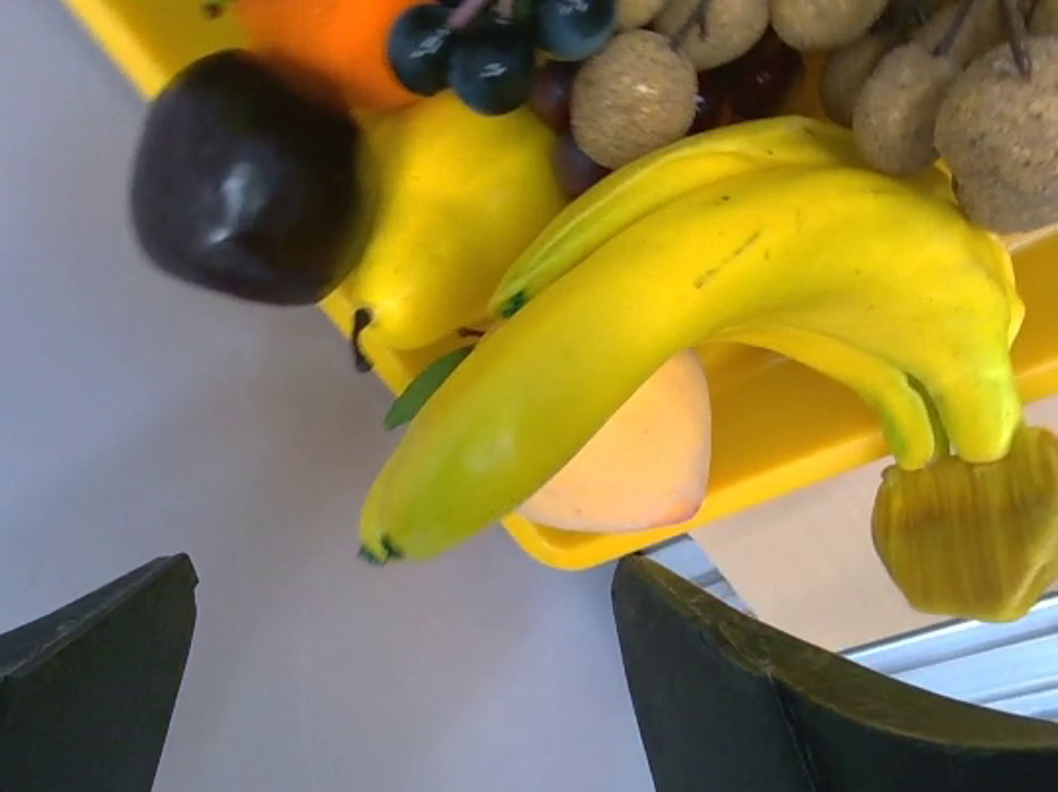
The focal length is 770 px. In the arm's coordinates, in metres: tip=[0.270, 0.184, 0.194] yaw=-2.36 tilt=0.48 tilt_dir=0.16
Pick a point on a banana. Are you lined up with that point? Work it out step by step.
Banana: at (858, 257)
Where the gripper would land: (408, 559)
Offset right in the image: about 0.070 m
Offset up in the image: about 0.045 m
Image right, in the arm's axes = (cos(yaw), sin(yaw)) = (cos(-2.36), sin(-2.36)) = (-0.710, -0.704)
Image up, in the arm's axes = (-sin(yaw), cos(yaw)) = (0.704, -0.710)
Move = offset right * image right + offset up * image up = 0.070 * (-0.710, -0.704) + 0.045 * (0.704, -0.710) = (-0.018, -0.081) m
Goal = tip + move = (0.270, 0.184) + (-0.018, -0.081) = (0.252, 0.103) m
Length of the move = sqrt((-0.018)^2 + (-0.081)^2) = 0.083 m
Lined up (within 0.02 m)? 0.083 >= 0.02, so no
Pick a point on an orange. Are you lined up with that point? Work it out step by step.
Orange: at (333, 40)
Where the gripper would land: (408, 559)
Offset right in the image: about -0.057 m
Offset up in the image: about 0.079 m
Image right, in the arm's axes = (cos(yaw), sin(yaw)) = (cos(-2.36), sin(-2.36)) = (-0.710, -0.704)
Image up, in the arm's axes = (-sin(yaw), cos(yaw)) = (0.704, -0.710)
Move = offset right * image right + offset up * image up = -0.057 * (-0.710, -0.704) + 0.079 * (0.704, -0.710) = (0.096, -0.016) m
Goal = tip + move = (0.270, 0.184) + (0.096, -0.016) = (0.366, 0.168) m
Length of the move = sqrt(0.096^2 + (-0.016)^2) = 0.097 m
Lined up (within 0.02 m)? 0.097 >= 0.02, so no
